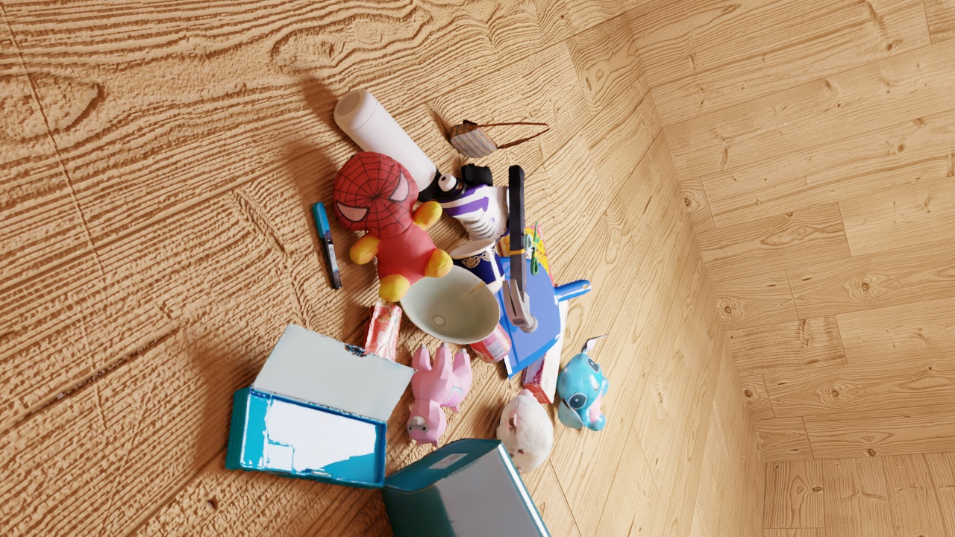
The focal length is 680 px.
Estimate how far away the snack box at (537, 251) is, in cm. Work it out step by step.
Edge pixels: (537, 223), (550, 279)
Actual span parallel to the image plane ~ 12.2 cm
Span in the image = sqrt((550 - 537)**2 + (279 - 223)**2) = 57 px
Distance = focal length * actual span / span in the image = 680 * 12.2 / 57 = 145.5 cm
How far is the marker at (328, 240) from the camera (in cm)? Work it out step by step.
Edge pixels: (316, 202), (339, 288)
Actual span parallel to the image plane ~ 12.4 cm
Span in the image = sqrt((339 - 316)**2 + (288 - 202)**2) = 89 px
Distance = focal length * actual span / span in the image = 680 * 12.4 / 89 = 94.7 cm
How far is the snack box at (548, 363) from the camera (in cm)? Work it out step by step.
Edge pixels: (560, 302), (543, 404)
Actual span parallel to the image plane ~ 22.1 cm
Span in the image = sqrt((560 - 543)**2 + (404 - 302)**2) = 103 px
Distance = focal length * actual span / span in the image = 680 * 22.1 / 103 = 145.9 cm
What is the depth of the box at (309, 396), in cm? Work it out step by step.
Edge pixels: (233, 394), (386, 436)
Actual span parallel to the image plane ~ 19.7 cm
Span in the image = sqrt((386 - 233)**2 + (436 - 394)**2) = 159 px
Distance = focal length * actual span / span in the image = 680 * 19.7 / 159 = 84.3 cm
